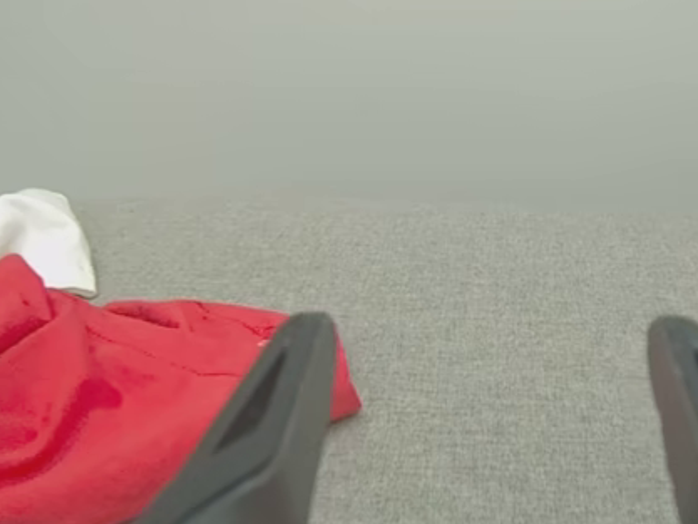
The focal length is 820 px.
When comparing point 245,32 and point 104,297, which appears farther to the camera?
point 245,32

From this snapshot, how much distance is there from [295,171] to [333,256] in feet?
1.325

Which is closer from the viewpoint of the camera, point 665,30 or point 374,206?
point 374,206

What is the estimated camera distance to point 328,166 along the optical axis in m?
0.764

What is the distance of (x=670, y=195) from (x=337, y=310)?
0.466m

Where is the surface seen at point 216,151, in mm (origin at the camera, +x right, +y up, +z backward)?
(-117, 98, -783)

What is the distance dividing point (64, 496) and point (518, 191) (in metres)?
0.557

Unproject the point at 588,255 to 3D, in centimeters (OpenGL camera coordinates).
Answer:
(10.8, 0.2, -36.2)

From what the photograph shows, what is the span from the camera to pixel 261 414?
0.293ft

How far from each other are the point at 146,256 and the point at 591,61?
1.378 feet

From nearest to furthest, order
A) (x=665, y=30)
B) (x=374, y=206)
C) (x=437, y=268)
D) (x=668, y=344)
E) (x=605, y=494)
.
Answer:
(x=668, y=344), (x=605, y=494), (x=437, y=268), (x=374, y=206), (x=665, y=30)

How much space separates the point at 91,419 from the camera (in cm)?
26.9

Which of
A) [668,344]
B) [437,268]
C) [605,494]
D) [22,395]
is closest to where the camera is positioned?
[668,344]

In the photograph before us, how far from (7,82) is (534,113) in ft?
1.543

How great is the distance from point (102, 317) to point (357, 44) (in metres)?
0.444

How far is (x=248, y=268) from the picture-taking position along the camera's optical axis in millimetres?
377

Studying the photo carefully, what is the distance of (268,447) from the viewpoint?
0.083 metres

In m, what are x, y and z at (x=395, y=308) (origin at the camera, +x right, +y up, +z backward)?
(0.019, -0.020, -0.331)

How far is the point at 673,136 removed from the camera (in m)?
0.668

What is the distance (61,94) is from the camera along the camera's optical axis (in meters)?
0.791

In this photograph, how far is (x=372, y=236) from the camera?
1.300 feet

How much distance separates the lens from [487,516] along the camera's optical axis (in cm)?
23.0

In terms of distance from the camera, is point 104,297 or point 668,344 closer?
point 668,344
